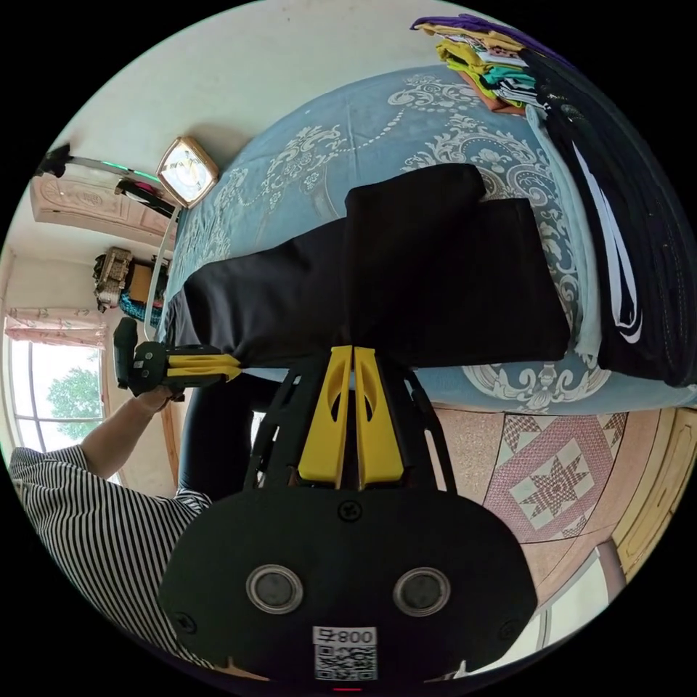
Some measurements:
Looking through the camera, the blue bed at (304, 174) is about 41 cm away.
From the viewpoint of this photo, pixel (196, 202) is 86 cm away.
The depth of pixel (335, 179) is 35 cm.
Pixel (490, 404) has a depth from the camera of 24 cm.
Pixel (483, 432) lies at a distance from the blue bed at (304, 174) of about 118 cm.
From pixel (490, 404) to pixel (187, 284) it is 89 cm.
